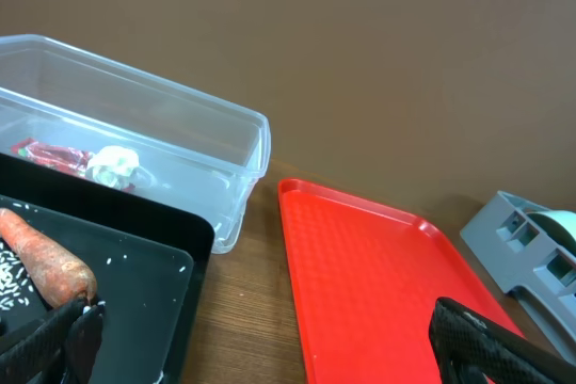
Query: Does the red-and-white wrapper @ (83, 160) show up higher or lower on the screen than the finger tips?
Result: Higher.
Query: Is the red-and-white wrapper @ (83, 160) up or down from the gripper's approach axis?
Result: Down.
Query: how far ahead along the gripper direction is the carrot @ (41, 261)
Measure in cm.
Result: 13 cm.
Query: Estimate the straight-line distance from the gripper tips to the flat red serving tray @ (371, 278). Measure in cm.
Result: 36 cm.
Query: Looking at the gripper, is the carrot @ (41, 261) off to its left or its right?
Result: Left.
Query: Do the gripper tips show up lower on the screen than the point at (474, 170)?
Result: Yes.
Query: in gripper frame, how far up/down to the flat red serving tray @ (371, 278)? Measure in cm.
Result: Down by 21 cm.
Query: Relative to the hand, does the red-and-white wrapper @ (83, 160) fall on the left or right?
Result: Left.
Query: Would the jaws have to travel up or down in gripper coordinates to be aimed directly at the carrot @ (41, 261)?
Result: Down.
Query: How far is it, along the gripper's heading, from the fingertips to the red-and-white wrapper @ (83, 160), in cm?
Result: 24 cm.
